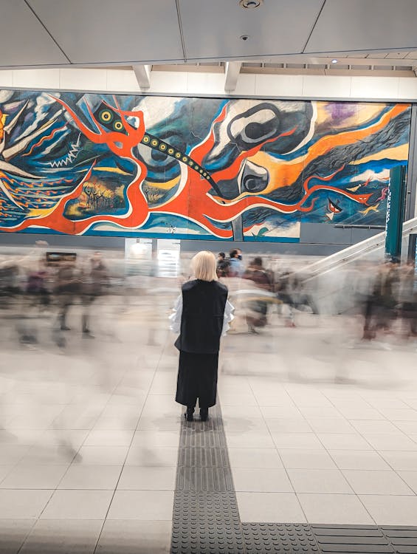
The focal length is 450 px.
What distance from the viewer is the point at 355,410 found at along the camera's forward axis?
4.28 metres

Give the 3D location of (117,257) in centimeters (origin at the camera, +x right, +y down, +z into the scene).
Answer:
(-172, -37, 855)

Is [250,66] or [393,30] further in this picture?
[250,66]

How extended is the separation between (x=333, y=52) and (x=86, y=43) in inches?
44.6

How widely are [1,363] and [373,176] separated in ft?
39.7

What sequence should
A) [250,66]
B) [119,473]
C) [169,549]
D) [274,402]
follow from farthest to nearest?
[250,66] → [274,402] → [119,473] → [169,549]

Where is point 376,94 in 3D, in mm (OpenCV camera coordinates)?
(5123, -5538, 13750)

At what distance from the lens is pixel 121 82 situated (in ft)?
44.6

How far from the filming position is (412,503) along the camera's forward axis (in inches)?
107

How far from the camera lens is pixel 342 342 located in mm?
7449

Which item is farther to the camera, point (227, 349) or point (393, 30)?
point (227, 349)

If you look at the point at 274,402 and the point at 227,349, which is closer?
the point at 274,402

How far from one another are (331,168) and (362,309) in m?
6.65

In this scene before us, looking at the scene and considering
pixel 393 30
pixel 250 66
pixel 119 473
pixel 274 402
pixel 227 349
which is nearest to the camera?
pixel 393 30

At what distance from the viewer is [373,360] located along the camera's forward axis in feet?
20.5

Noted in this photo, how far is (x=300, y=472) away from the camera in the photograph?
3.07 m

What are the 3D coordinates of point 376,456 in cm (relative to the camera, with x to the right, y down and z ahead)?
(124, 133, 334)

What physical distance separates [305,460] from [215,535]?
3.75ft

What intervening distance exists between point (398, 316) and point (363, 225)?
5684 mm

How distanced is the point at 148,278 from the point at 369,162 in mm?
9324

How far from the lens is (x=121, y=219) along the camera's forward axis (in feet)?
46.0

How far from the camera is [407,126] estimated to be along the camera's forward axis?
45.5 ft

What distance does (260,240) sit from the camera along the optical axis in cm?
1402
